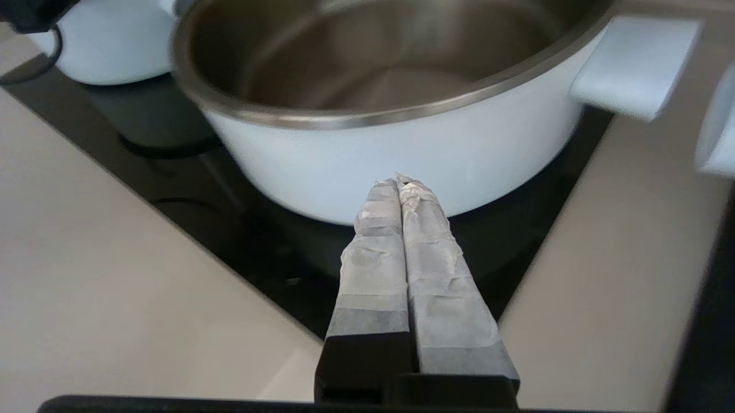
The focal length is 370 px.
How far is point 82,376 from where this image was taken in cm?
25.0

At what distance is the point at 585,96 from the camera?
214 millimetres

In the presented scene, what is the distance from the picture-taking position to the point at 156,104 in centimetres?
44.2

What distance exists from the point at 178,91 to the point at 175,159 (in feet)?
0.42

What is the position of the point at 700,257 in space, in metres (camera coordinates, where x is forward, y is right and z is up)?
(0.218, 0.198, -0.030)

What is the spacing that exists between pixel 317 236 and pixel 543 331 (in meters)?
0.17

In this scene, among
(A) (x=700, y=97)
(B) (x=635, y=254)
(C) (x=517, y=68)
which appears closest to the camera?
(C) (x=517, y=68)

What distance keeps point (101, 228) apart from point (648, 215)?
0.44 metres

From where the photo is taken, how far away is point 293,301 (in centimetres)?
25.5

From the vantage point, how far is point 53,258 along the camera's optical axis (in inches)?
12.54

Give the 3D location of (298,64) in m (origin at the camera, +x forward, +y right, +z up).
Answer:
(0.390, -0.075, 0.151)

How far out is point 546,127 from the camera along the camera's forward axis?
0.23m

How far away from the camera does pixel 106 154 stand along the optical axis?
400 millimetres

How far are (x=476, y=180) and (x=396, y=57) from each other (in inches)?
8.29

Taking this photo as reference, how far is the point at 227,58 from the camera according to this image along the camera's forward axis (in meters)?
0.34

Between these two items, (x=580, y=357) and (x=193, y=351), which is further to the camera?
(x=193, y=351)

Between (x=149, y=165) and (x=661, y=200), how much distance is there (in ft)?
1.45

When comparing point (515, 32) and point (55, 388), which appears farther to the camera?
point (515, 32)

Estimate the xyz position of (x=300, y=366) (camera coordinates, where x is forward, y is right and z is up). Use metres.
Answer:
(0.231, -0.043, -0.100)

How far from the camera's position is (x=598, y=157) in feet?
0.91

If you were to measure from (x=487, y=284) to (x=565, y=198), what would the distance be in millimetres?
89

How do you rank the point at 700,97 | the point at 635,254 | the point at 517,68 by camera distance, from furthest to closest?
the point at 700,97 → the point at 635,254 → the point at 517,68
